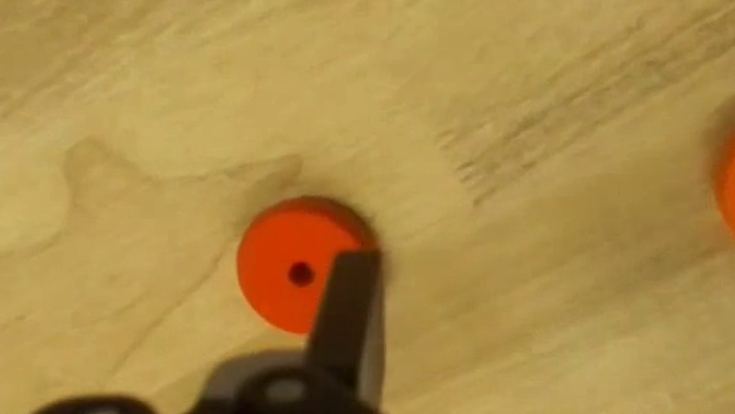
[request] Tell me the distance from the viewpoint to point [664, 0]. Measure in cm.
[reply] That's 24.3 centimeters.
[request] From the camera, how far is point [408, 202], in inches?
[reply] Estimated at 10.8 inches.
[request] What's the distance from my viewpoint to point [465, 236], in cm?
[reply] Roughly 27.4 centimeters.
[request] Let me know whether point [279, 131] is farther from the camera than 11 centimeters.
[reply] yes
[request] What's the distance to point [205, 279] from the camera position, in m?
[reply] 0.292 meters.
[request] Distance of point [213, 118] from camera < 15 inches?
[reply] yes
